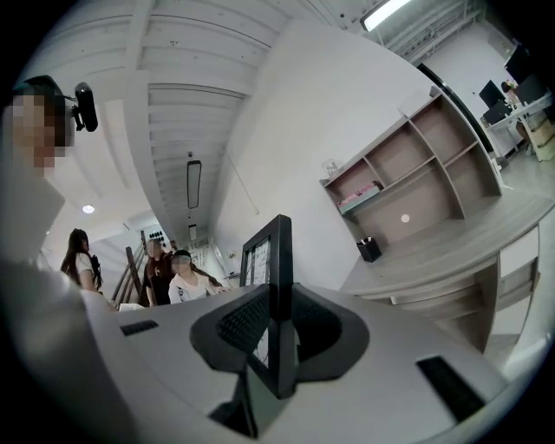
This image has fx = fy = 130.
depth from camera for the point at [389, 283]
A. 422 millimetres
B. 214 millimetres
A

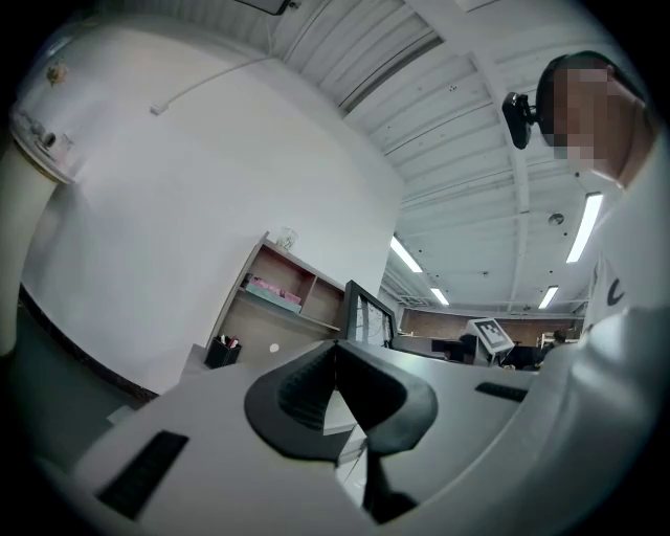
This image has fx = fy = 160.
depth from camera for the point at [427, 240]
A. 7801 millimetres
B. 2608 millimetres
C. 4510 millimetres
B

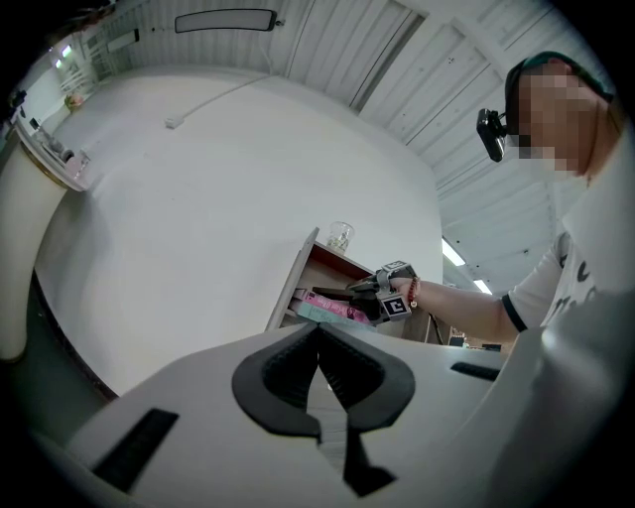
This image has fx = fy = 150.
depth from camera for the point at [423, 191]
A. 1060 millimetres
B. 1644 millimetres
A

